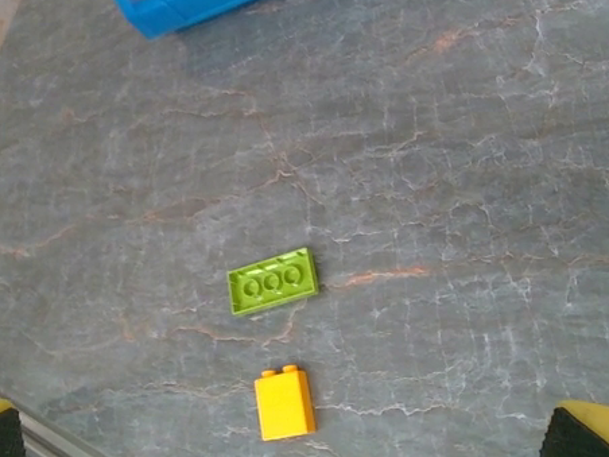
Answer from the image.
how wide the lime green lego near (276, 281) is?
3.2cm
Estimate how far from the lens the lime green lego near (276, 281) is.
37.0cm
